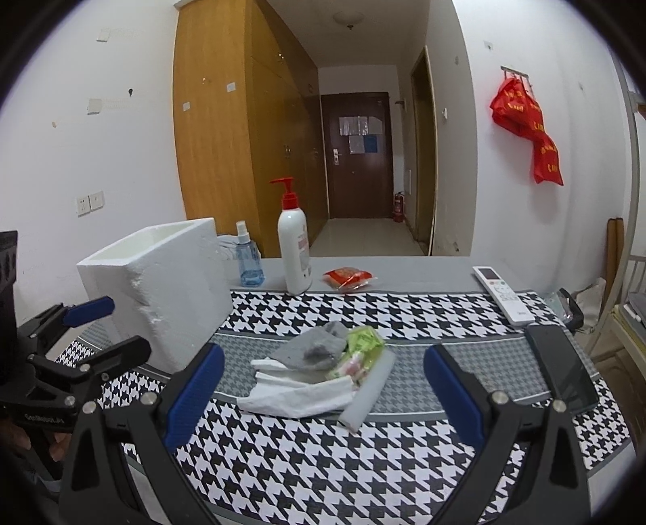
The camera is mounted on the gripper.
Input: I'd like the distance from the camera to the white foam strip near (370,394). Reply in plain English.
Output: From where the picture was taken, the white foam strip near (370,394) is about 22.0 cm away.
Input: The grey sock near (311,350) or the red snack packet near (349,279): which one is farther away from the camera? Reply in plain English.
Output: Between the grey sock near (311,350) and the red snack packet near (349,279), the object deeper in the scene is the red snack packet.
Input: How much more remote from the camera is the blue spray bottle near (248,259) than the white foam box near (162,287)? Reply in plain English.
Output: The extra depth of the blue spray bottle near (248,259) over the white foam box near (162,287) is 21.3 cm.
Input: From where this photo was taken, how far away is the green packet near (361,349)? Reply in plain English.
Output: The camera sees the green packet near (361,349) at a depth of 23.9 cm.
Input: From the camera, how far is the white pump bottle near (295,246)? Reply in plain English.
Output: Seen from the camera, the white pump bottle near (295,246) lies at a depth of 39.3 cm.
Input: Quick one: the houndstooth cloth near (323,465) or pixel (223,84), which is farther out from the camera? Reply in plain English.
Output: Between pixel (223,84) and the houndstooth cloth near (323,465), the more distant from the lens is pixel (223,84).
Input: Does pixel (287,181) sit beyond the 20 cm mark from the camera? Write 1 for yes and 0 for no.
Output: 1
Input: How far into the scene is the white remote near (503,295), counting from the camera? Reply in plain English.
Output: The distance between the camera and the white remote near (503,295) comes out to 32.9 cm.
